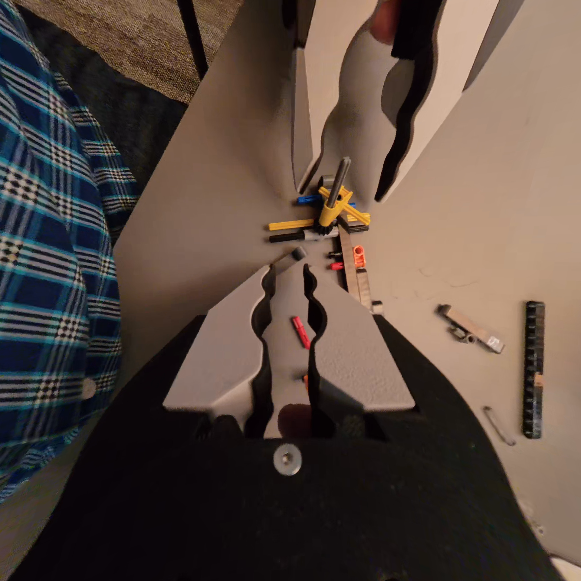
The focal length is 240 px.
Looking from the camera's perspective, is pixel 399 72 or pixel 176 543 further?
pixel 399 72

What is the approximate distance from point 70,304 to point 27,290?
0.02m

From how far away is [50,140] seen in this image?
0.12 m

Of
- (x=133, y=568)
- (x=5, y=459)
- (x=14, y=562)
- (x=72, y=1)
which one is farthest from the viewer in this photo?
(x=72, y=1)

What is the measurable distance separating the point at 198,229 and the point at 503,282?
0.756 feet

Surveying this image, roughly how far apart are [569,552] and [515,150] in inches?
12.37

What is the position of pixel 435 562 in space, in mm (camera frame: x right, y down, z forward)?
(22, 42, 38)

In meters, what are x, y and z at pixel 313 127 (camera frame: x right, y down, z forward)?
(0.012, -0.083, 0.124)

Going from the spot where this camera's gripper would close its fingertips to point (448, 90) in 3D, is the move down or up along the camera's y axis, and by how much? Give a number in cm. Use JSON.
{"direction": "up", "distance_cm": 8.6}

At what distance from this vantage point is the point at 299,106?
121 millimetres

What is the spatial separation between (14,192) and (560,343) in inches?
13.42

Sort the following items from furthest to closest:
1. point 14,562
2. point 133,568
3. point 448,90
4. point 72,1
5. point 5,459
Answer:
point 72,1 > point 14,562 > point 448,90 > point 5,459 > point 133,568

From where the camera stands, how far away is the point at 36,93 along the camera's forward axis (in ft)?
0.38

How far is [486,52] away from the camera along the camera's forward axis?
0.12 metres

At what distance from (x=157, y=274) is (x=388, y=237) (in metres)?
0.16

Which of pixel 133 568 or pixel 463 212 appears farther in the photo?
pixel 463 212

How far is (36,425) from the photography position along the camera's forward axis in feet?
0.32

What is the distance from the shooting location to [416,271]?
18.1 centimetres

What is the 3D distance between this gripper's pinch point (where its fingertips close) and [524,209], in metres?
0.20

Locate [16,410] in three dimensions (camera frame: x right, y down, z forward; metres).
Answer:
(-0.100, 0.044, 0.089)

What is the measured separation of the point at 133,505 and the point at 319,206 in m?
0.17

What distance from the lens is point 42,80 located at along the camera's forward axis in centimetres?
12.0

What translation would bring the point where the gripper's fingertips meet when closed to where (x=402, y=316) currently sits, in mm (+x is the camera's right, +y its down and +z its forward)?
(81, 34, 27)

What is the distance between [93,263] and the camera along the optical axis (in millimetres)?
136

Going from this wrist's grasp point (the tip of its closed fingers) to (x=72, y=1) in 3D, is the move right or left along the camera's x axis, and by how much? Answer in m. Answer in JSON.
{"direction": "left", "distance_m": 0.727}

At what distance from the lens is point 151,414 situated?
61mm

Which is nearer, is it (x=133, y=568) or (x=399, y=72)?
(x=133, y=568)
